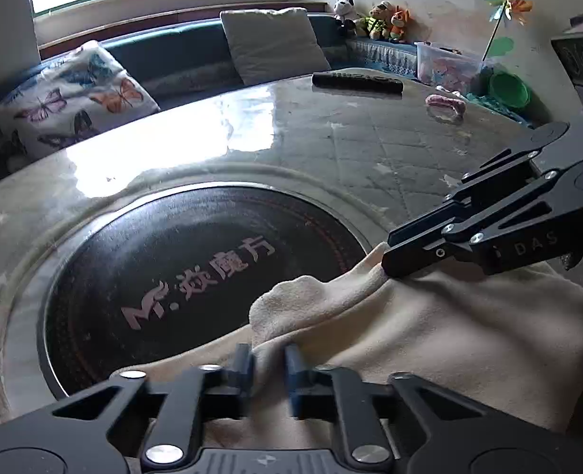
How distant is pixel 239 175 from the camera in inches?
12.73

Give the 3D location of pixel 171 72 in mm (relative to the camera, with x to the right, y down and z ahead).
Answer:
(-594, -857, 1596)

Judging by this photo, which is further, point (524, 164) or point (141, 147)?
point (141, 147)

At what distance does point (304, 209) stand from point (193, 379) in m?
0.20

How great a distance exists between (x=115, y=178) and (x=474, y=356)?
34.3cm

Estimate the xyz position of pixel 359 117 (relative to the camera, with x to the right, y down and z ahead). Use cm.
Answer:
(9.3, -16.3, 45.7)

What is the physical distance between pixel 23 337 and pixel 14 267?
0.270ft

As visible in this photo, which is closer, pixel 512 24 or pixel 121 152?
pixel 121 152

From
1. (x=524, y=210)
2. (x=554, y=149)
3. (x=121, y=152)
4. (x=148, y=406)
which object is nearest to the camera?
(x=148, y=406)

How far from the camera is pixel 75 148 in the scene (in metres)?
0.40

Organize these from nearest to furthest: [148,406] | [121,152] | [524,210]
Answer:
1. [148,406]
2. [524,210]
3. [121,152]

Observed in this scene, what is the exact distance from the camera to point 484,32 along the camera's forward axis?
5.055 feet

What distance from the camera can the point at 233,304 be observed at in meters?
0.20

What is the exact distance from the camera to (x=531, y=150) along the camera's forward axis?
6.86 inches

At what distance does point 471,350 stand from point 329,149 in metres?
0.27

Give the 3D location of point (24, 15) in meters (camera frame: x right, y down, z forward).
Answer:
(-1.220, -1.096, 1.051)

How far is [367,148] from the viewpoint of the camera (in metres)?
0.37

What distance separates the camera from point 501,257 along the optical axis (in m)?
0.14

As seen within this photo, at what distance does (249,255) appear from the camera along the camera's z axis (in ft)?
0.78

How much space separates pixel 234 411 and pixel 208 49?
6.370ft

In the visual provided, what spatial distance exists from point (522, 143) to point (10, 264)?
397 mm

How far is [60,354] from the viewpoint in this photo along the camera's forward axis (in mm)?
170

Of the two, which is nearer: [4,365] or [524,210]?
[524,210]
